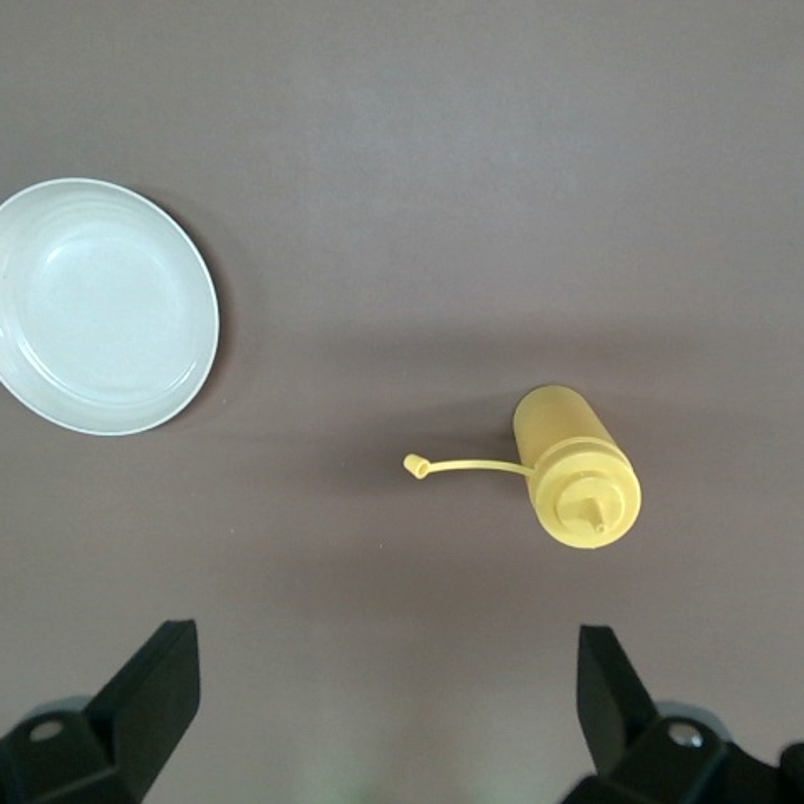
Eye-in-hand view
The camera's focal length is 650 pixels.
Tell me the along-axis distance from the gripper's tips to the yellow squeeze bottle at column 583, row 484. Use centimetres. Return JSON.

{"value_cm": 17.9}

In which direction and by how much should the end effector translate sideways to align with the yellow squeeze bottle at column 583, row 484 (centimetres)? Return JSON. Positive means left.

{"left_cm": -9.1}

